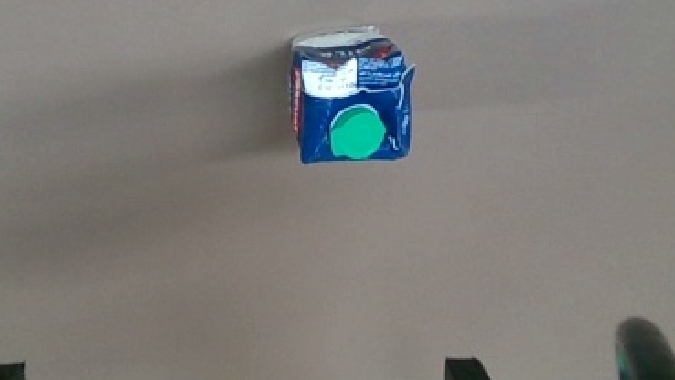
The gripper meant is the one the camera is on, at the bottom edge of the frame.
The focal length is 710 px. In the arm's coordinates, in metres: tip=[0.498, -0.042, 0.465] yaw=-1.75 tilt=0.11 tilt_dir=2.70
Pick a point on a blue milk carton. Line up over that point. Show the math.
Blue milk carton: at (348, 73)
Where the gripper would land: (280, 62)
Gap right in the image ≈ 0.046 m
Gap up in the image ≈ 0.023 m
Image right, in the arm's axes = (cos(yaw), sin(yaw)) = (cos(-1.75), sin(-1.75)) = (-0.178, -0.984)
Image up, in the arm's axes = (-sin(yaw), cos(yaw)) = (0.984, -0.178)
Move = gap right · image right + gap up · image up = 0.046 · (-0.178, -0.984) + 0.023 · (0.984, -0.178) = (0.014, -0.049) m
New position = tip + move = (0.498, -0.042) + (0.014, -0.049) = (0.512, -0.091) m
Distance to move = √(0.014² + (-0.049)²) = 0.051 m
Lined up before the move (within 0.02 m)? 0.051 ≥ 0.02, so no
